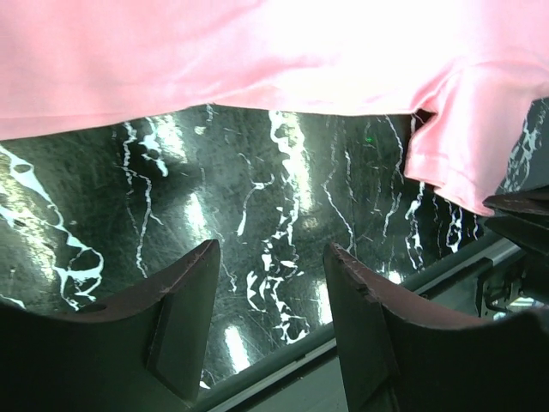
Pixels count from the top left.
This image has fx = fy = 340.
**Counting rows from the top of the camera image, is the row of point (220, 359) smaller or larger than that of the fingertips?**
larger

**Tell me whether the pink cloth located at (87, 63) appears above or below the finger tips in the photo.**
above

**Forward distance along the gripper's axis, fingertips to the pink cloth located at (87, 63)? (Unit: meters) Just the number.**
0.089

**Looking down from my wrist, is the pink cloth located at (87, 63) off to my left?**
yes

